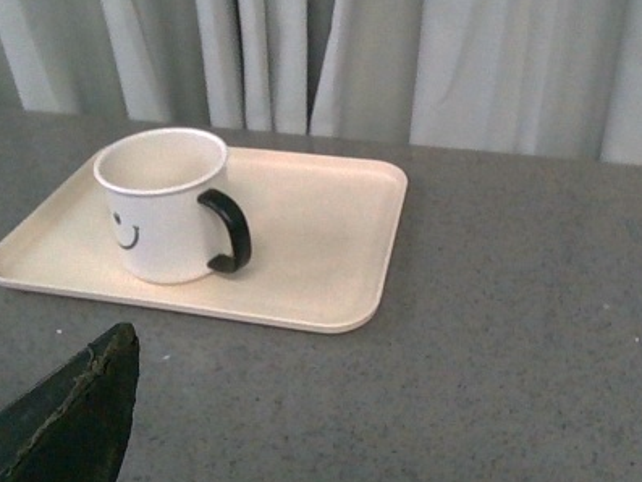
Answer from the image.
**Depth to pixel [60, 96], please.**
I'd say 75.4 cm.

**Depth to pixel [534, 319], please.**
I'd say 45.0 cm.

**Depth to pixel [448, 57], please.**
I'd say 58.8 cm.

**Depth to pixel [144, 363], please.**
I'd say 43.3 cm.

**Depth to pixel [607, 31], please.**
I'd say 56.9 cm.

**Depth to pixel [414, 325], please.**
I'd say 45.0 cm.

